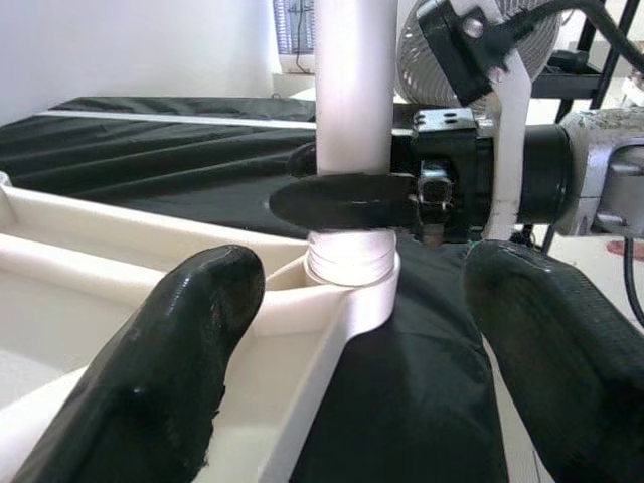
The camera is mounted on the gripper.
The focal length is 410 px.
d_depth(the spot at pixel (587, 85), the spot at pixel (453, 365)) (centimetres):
60.2
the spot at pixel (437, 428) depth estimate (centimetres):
21.0
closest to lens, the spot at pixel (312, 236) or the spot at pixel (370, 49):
spot at pixel (370, 49)
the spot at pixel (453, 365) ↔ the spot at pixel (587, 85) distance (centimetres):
85.4
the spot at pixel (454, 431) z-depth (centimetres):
20.7
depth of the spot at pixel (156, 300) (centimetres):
6.9
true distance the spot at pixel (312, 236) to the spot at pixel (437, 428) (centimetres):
11.8
